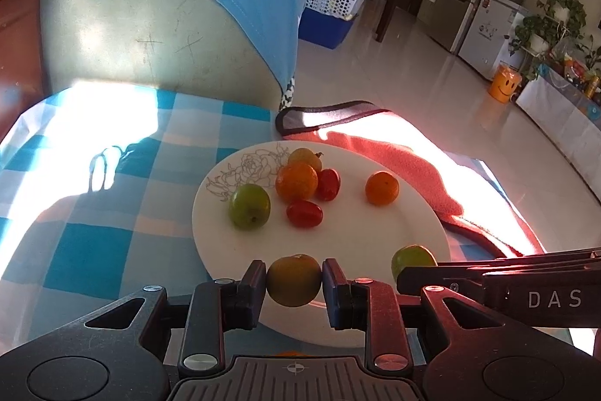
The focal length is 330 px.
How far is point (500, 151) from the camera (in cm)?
136.8
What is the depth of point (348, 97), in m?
1.273
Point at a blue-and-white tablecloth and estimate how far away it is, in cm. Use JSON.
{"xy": [78, 228], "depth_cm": 19.6}
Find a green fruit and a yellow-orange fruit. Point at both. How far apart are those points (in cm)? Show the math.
Green fruit: pixel (249, 206), depth ≈ 22.0 cm
Yellow-orange fruit: pixel (295, 280), depth ≈ 13.4 cm
Gap in the image plane ≈ 4.1 cm
Depth gap = 22.0 − 13.4 = 8.6 cm
Straight-line distance = √(gap in the image plane² + depth gap²) = √(4.1² + 8.6²) = 9.5 cm
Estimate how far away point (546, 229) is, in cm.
101.5
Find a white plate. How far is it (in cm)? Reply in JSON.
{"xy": [384, 232], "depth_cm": 25.9}
